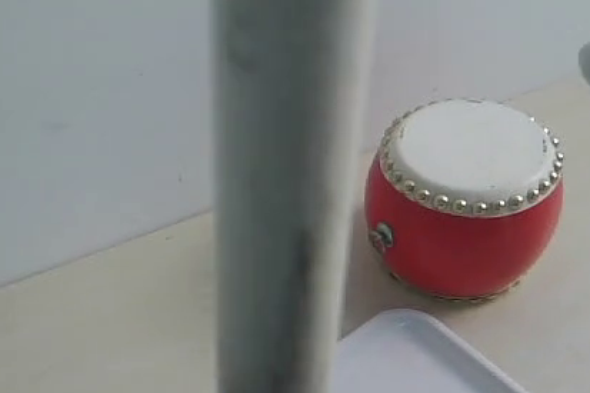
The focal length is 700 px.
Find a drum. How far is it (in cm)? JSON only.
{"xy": [463, 195], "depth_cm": 48.9}
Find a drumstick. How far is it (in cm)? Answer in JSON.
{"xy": [292, 30], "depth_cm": 5.9}
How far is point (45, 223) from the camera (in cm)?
58.9
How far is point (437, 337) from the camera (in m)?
0.534
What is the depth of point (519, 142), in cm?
51.6
